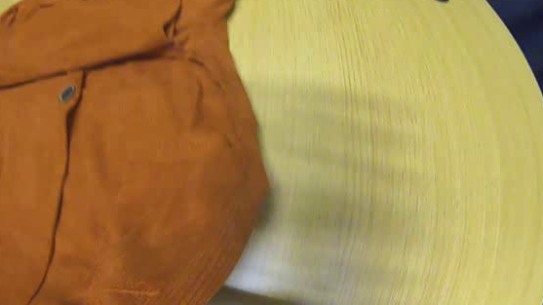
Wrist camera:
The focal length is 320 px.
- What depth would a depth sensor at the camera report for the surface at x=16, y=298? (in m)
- Maybe 0.198 meters.
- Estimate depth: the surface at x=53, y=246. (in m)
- The surface at x=53, y=246 sits about 0.223 meters away.
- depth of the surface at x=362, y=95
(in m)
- The surface at x=362, y=95 sits about 0.288 meters away.
